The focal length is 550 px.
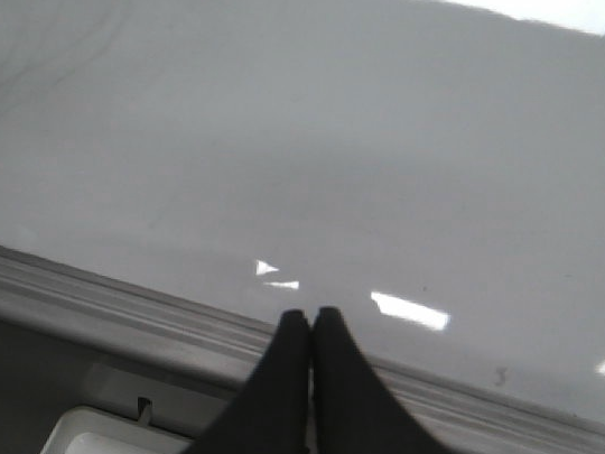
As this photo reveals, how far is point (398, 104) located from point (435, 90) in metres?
0.012

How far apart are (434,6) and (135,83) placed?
0.308ft

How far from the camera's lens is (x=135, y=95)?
16.7 centimetres

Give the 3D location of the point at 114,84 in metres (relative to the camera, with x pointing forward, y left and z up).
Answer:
(0.168, 0.057, 0.044)

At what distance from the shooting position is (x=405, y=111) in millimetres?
162

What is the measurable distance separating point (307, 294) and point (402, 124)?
5.8cm

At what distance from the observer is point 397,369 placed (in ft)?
0.522

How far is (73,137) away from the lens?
0.168 meters

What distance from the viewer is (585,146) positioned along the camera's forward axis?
0.159m

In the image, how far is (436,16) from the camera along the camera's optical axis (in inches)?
6.39

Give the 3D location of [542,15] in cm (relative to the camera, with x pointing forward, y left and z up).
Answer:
(16.1, -7.2, 6.3)

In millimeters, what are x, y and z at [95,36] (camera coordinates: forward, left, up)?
(169, 64, 59)

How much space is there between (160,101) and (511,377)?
0.431 feet

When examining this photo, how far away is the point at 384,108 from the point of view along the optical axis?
0.163 metres

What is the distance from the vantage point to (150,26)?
6.60 inches

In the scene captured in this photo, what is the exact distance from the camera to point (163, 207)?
0.543 feet

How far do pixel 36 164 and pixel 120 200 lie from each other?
2.8 cm

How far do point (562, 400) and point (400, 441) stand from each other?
11.1cm
